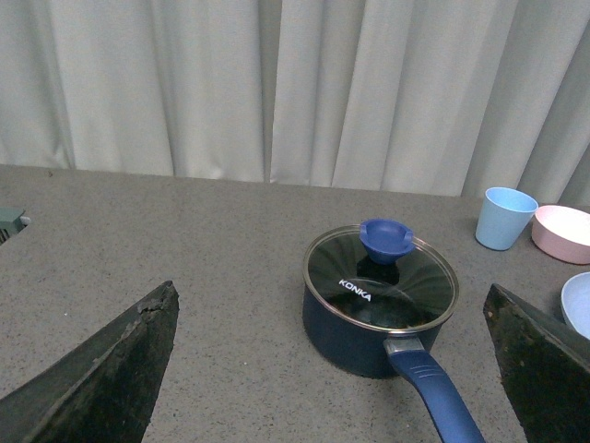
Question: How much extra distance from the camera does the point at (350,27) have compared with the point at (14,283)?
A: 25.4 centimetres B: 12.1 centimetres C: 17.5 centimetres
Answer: B: 12.1 centimetres

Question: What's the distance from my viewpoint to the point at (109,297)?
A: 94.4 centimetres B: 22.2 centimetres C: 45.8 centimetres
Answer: C: 45.8 centimetres

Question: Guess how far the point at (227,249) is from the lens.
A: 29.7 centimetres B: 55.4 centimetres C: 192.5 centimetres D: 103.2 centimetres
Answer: B: 55.4 centimetres

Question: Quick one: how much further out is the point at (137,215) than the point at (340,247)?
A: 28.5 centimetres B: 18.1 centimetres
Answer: B: 18.1 centimetres

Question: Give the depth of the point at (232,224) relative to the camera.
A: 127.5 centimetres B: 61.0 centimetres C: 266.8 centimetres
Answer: B: 61.0 centimetres

